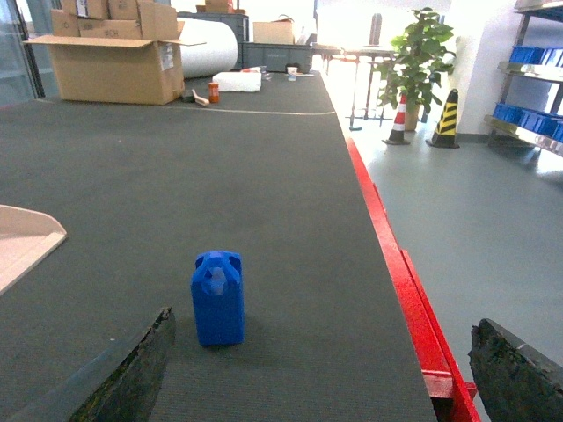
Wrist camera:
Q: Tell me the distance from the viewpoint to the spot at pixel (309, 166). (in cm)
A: 86.6 cm
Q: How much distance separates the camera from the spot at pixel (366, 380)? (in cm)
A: 32.2 cm
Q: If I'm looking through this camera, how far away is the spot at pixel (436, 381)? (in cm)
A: 33.1 cm
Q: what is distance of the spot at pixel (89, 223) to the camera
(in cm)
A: 57.3 cm
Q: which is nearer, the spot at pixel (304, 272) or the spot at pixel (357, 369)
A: The spot at pixel (357, 369)
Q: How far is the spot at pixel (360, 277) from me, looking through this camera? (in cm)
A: 46.4 cm
